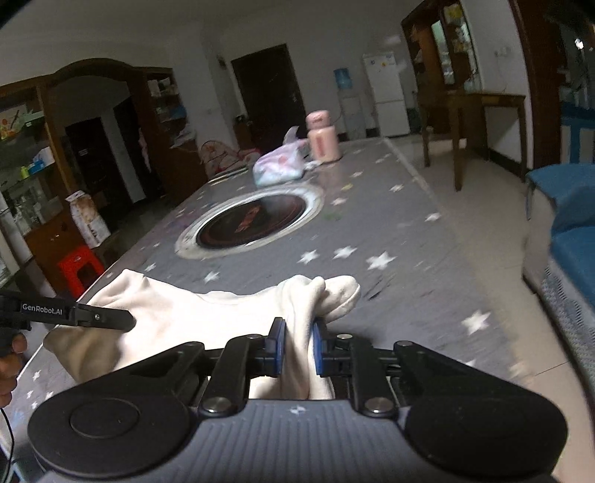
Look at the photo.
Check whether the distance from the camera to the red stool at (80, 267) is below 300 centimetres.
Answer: Yes.
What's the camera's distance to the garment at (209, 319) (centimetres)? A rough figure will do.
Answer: 19 centimetres.
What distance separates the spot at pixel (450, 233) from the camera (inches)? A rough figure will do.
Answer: 13 inches.
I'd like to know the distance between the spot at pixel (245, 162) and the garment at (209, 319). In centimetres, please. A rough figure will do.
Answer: 338 centimetres.
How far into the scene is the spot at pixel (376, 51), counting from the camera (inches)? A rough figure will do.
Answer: 138 inches.
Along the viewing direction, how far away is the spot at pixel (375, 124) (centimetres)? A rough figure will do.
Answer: 408 centimetres.
